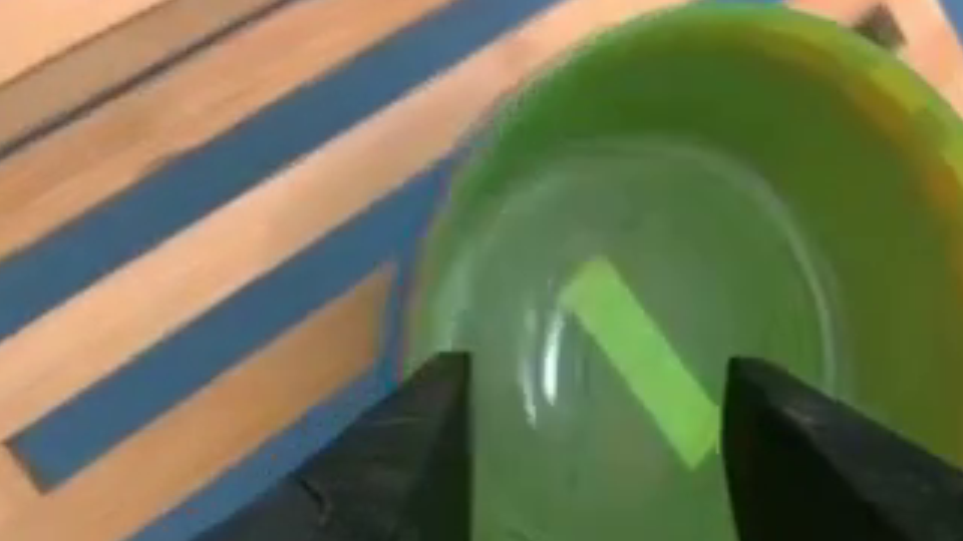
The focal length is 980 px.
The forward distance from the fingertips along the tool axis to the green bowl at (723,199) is 0.086 m.
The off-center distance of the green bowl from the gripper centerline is 0.032 m right.
